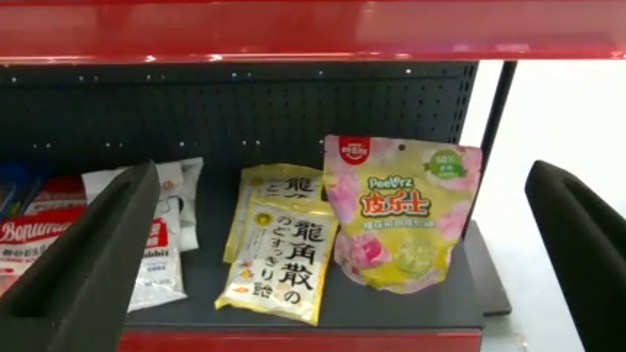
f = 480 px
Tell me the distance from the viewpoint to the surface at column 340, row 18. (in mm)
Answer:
The surface at column 340, row 18 sits about 291 millimetres away.
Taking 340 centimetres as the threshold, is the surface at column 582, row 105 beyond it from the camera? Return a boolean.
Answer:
False
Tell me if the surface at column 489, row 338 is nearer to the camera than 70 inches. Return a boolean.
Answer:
True
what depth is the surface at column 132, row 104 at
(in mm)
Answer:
About 710 millimetres.
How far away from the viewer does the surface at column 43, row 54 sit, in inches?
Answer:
The depth is 11.8 inches.
